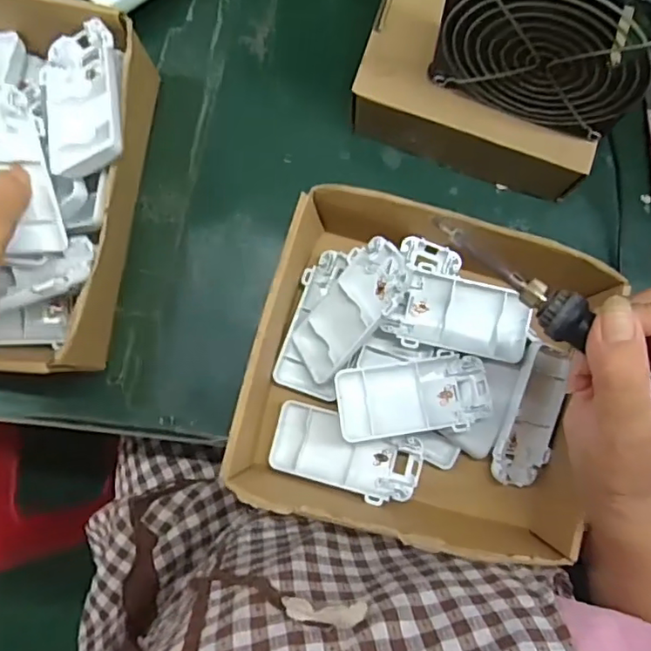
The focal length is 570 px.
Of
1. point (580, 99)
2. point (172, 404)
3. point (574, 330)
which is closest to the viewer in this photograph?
point (574, 330)

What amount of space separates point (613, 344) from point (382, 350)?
175mm

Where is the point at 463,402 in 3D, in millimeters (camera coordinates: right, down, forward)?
(89, 49, 358)

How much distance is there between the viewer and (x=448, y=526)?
387 mm

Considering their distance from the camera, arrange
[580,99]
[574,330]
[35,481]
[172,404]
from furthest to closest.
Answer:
1. [35,481]
2. [172,404]
3. [580,99]
4. [574,330]

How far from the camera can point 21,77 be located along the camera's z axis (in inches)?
15.39

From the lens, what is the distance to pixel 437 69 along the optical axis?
0.359 meters

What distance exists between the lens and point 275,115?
16.49 inches

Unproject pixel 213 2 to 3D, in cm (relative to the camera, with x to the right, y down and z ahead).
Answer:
(-7.7, -23.2, 42.9)

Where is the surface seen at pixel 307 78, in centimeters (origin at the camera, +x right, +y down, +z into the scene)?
(-1.1, -17.9, 42.3)

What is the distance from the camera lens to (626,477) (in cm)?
24.8

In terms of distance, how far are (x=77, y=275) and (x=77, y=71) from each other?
0.133 meters

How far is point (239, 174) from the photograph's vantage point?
413mm

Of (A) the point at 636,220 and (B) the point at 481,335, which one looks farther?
(A) the point at 636,220

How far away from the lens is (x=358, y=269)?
36.3 centimetres

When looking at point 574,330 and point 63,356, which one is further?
point 63,356

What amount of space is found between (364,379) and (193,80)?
244mm

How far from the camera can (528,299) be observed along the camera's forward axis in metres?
0.253

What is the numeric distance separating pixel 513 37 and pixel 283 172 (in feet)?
0.593

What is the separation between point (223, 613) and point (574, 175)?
332 millimetres

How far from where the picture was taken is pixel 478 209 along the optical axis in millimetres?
411

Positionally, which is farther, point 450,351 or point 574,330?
point 450,351

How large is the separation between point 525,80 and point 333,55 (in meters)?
0.157
